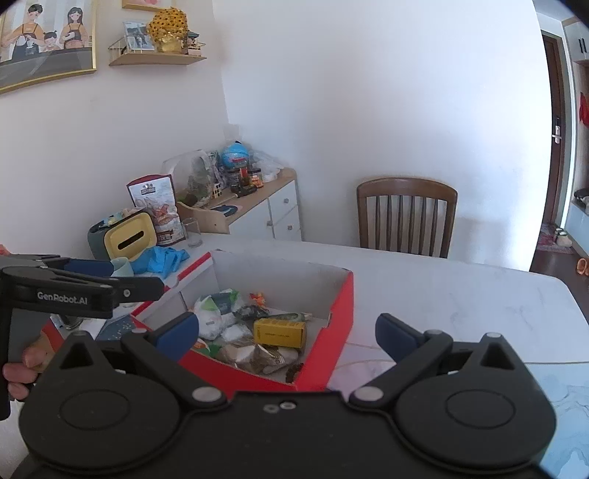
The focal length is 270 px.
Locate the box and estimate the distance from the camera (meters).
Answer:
[342, 332], 0.385 meters

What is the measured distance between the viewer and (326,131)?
1.177m

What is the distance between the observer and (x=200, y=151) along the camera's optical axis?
104.1 cm

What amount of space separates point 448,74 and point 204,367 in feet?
4.175

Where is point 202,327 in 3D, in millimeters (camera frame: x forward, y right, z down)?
(437, -146, 128)

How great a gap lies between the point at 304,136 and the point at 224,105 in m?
0.471

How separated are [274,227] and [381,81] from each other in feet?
2.631

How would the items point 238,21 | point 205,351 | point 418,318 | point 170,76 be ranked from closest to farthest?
point 205,351 < point 418,318 < point 170,76 < point 238,21

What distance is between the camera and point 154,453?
36mm

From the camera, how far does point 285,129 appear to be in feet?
4.091

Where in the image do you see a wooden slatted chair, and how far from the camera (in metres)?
(407,217), 1.160 metres

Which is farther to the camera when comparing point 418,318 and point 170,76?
point 170,76

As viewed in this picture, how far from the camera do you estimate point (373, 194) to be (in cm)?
113.1

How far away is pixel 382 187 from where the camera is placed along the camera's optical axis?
1.109 meters

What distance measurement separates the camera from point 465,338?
0.363 metres

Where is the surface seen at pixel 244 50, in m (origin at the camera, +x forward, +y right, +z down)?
(1.097, -0.220, -1.007)

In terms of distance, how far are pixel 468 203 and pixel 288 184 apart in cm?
85.8

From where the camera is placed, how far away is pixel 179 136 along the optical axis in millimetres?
1050
